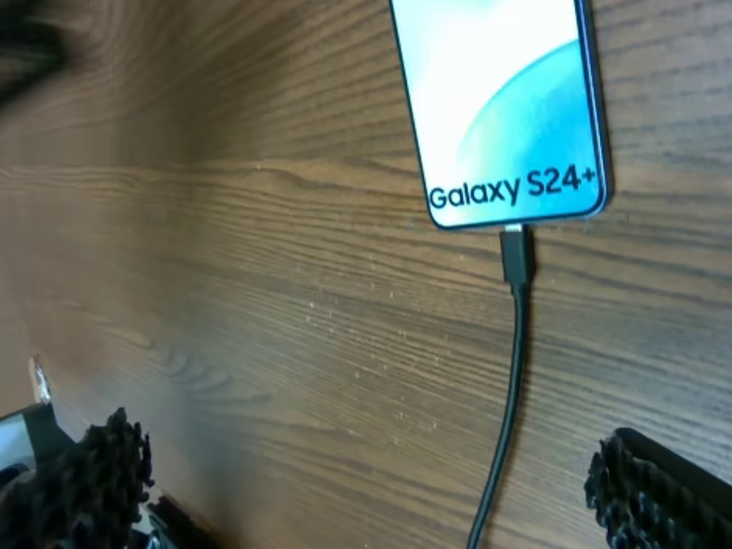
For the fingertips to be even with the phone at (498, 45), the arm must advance 124 mm.
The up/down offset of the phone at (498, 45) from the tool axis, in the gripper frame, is 68 mm up.
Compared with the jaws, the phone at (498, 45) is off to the right.
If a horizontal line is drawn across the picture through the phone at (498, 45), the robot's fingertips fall below it.
